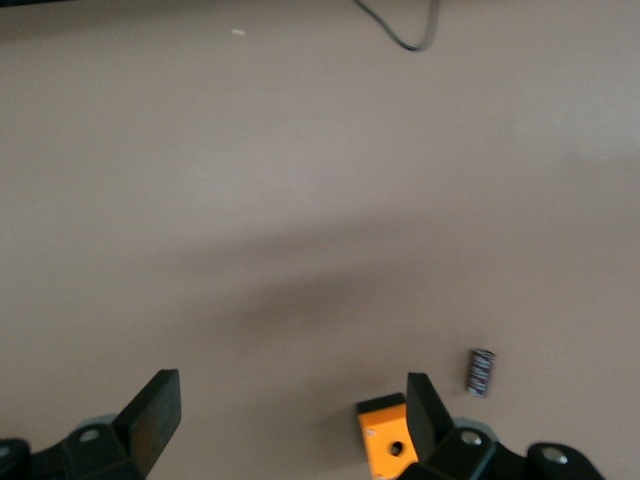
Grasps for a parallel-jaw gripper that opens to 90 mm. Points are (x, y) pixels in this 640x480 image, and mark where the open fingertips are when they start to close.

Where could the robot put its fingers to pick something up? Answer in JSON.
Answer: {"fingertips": [[454, 368], [496, 376]]}

